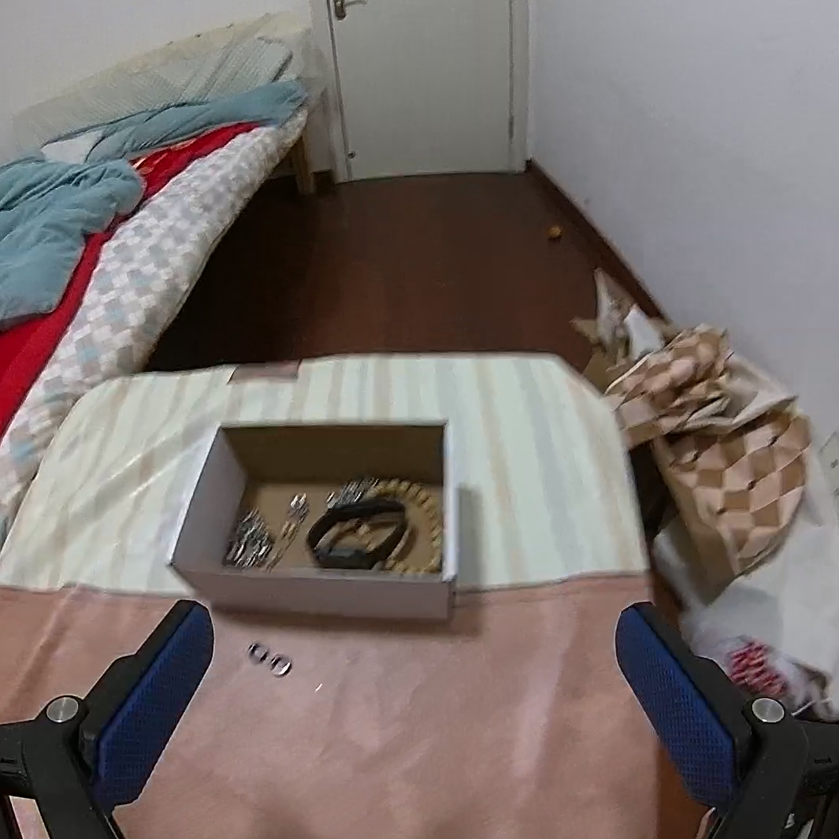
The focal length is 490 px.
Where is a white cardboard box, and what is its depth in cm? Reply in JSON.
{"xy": [243, 458], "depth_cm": 37.5}
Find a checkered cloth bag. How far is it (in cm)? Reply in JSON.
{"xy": [729, 440], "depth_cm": 66.7}
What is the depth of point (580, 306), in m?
1.304
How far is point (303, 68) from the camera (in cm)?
148.0
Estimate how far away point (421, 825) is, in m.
0.233
